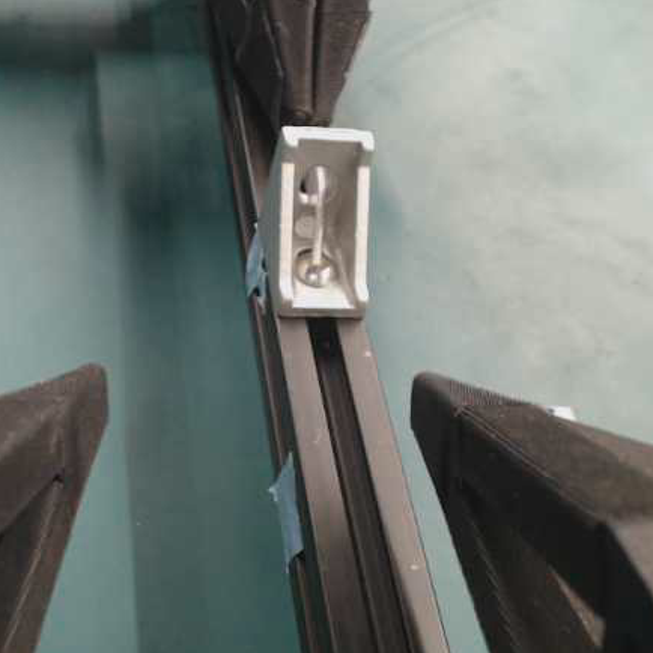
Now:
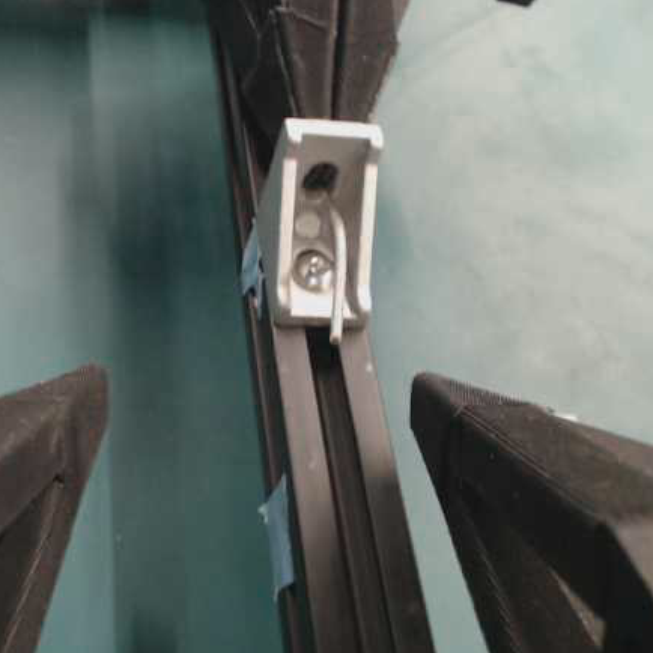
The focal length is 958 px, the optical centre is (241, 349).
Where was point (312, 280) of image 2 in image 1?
[311, 276]
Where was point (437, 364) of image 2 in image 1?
[436, 363]
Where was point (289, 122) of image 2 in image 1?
[286, 129]
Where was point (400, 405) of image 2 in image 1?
[401, 402]
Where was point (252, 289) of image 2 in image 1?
[256, 289]
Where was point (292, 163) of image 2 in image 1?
[290, 167]
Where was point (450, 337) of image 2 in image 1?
[448, 337]
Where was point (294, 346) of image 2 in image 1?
[296, 335]
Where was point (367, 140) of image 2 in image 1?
[359, 144]
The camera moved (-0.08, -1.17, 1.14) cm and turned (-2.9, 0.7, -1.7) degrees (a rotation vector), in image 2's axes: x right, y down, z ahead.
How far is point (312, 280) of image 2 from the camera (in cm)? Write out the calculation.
Same point in image 1: (311, 276)
Lens distortion: small
Without the rotation = (311, 276) rotated by (2.9, -0.7, 1.7) degrees = (302, 229)
Disparity in y = 229 − 280 = -51 px
Pixels from centre = 229 − 349 = -120 px
Depth = (focal length × move down − pixels from centre × move ahead) ÷ disparity = (958 × (-1.17) − (-120) × 1.14) ÷ (-51) = (-1120.86 − (-136.8)) ÷ (-51) = -984.06 ÷ (-51) = 19.3 cm
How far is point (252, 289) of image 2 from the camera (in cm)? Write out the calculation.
Same point in image 1: (256, 289)
Lens distortion: small
Without the rotation = (256, 289) rotated by (2.9, -0.7, 1.7) degrees = (247, 240)
Disparity in y = 240 − 289 = -49 px
Pixels from centre = 240 − 349 = -109 px
Depth = (focal length × move down − pixels from centre × move ahead) ÷ disparity = (958 × (-1.17) − (-109) × 1.14) ÷ (-49) = (-1120.86 − (-124.26)) ÷ (-49) = -996.6 ÷ (-49) = 20.3 cm
